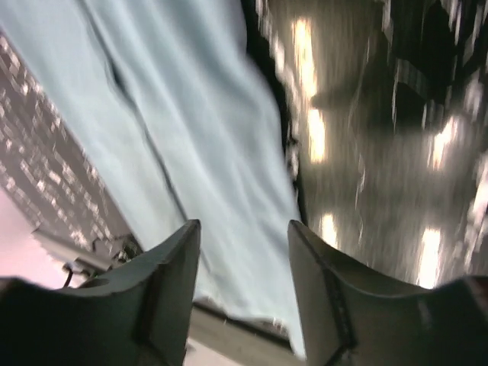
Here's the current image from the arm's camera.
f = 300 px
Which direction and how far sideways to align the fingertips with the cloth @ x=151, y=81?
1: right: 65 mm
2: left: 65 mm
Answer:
2: left: 65 mm
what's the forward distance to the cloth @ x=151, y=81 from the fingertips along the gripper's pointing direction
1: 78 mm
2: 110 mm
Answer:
2: 110 mm
